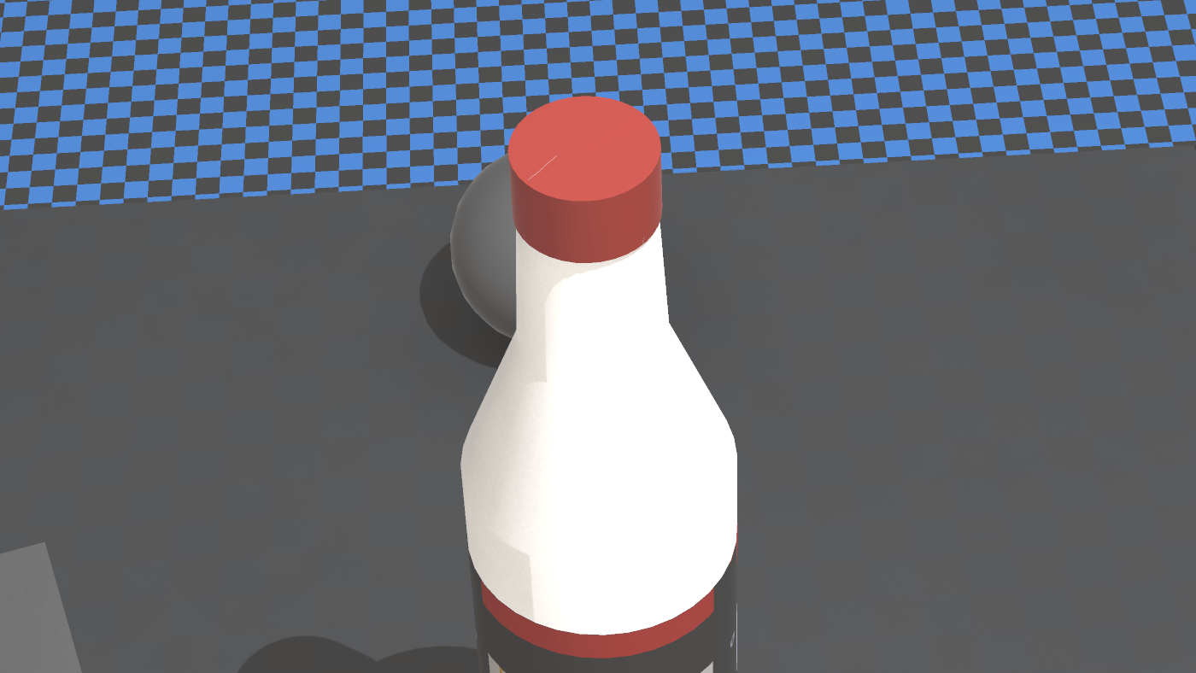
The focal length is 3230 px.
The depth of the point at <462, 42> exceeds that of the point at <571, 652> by 141.7 cm.
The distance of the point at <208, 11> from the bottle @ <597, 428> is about 152.4 cm.
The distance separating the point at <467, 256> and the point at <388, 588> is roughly 9.5 cm.
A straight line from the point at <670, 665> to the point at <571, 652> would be 2.4 cm long.
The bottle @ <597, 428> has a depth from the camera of 66.6 cm.
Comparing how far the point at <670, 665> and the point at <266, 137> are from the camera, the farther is the point at <266, 137>.
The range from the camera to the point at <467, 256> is 88.5 cm.
